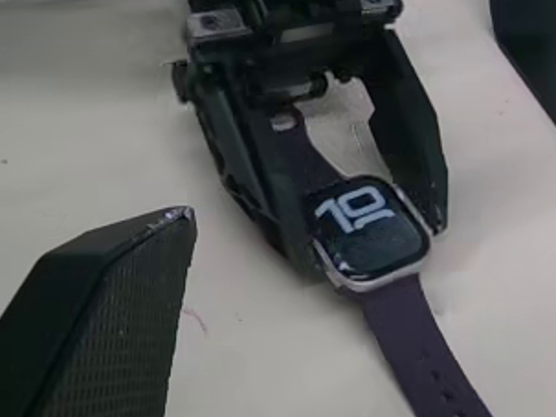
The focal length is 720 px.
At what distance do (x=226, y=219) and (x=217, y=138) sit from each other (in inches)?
1.05

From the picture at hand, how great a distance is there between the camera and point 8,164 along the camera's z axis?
24.9 cm

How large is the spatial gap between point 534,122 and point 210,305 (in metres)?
0.17

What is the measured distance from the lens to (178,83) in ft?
0.84

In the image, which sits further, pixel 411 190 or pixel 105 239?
pixel 411 190

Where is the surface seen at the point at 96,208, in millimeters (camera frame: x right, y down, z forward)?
(-57, 0, 238)

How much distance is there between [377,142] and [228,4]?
7.3cm

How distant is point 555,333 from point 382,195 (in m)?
0.07

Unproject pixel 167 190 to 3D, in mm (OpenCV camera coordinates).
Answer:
(-36, -6, 247)

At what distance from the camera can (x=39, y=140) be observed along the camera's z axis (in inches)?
10.16

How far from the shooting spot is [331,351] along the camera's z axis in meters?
0.21

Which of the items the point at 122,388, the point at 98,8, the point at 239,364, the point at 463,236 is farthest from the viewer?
the point at 98,8

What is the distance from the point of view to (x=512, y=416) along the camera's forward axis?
0.20m

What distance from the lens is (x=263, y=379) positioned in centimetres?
20.2

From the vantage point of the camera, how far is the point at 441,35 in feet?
1.11

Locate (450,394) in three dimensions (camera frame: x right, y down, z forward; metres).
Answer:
(0.049, 0.052, 0.203)

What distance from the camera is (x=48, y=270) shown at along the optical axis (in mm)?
79

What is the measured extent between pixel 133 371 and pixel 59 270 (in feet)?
0.04

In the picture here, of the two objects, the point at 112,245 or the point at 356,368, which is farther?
the point at 356,368

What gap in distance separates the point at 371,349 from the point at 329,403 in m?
0.02

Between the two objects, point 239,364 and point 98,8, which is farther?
point 98,8

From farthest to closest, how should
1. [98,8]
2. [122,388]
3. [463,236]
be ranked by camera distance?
[98,8] → [463,236] → [122,388]

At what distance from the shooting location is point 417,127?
245mm
